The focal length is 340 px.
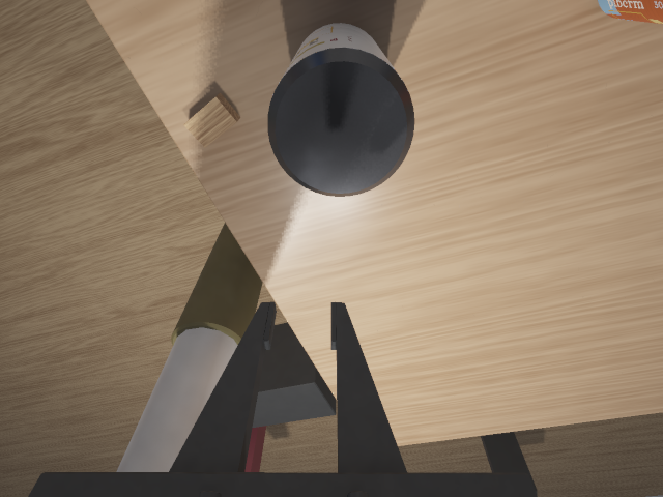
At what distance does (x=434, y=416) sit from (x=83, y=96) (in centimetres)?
127.5

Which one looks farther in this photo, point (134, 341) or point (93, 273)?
point (134, 341)

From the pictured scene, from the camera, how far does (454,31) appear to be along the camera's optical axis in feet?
0.748

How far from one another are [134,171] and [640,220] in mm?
1325

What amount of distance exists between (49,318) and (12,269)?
31.9cm

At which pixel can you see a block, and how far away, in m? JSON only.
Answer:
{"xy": [212, 120], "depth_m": 0.254}

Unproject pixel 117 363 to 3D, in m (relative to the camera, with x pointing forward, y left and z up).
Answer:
(1.896, 1.201, -0.648)

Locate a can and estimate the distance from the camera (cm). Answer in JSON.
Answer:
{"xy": [340, 114], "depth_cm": 14.4}

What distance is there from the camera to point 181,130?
0.271 meters

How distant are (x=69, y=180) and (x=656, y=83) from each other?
151.4 cm

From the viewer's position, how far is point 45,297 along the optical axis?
1572 millimetres

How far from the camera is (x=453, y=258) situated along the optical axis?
0.349 meters

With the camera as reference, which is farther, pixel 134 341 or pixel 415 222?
pixel 134 341

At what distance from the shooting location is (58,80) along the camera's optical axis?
1001 millimetres

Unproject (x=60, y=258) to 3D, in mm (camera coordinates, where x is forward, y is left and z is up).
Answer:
(1425, 1142, -41)

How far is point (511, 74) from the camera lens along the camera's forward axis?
0.799ft

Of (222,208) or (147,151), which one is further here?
(147,151)

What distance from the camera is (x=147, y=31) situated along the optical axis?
0.230m

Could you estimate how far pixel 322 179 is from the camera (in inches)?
6.40
